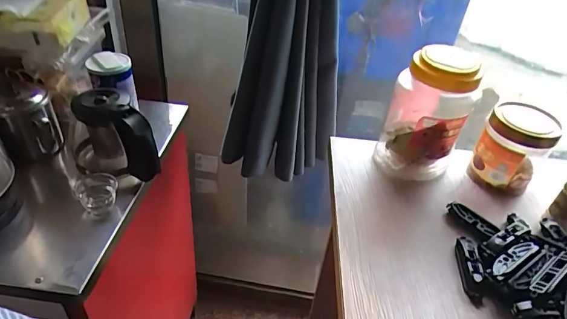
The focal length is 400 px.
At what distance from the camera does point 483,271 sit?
0.43 metres

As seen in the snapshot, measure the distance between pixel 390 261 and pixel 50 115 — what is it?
1.635ft

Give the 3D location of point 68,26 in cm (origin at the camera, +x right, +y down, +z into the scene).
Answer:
(-28.1, -17.3, 52.1)

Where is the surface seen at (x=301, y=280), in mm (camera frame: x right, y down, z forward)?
(58, 382, 1258)

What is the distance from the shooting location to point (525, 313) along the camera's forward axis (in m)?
0.38

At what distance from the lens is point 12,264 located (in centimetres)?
52.6

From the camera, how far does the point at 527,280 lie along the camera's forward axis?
0.41m

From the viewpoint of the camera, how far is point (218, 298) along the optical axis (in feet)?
3.88

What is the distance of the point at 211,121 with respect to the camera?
100.5cm

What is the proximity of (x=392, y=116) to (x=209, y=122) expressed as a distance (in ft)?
1.76

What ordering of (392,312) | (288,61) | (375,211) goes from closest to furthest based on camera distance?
(392,312) < (375,211) < (288,61)

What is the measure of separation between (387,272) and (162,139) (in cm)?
47.1

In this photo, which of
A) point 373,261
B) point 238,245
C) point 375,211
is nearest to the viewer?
point 373,261

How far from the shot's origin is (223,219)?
1.29 metres

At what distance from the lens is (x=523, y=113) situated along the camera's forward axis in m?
0.54

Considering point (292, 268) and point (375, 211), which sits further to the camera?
point (292, 268)

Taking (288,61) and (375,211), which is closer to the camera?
(375,211)

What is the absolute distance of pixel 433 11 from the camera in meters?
0.93

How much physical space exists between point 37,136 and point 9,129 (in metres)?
0.03

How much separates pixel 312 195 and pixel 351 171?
64.3 cm

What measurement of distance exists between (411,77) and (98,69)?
43.9 cm

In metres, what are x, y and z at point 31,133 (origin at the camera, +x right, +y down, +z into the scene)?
(-0.360, -0.038, 0.570)

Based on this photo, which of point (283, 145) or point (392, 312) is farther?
point (283, 145)
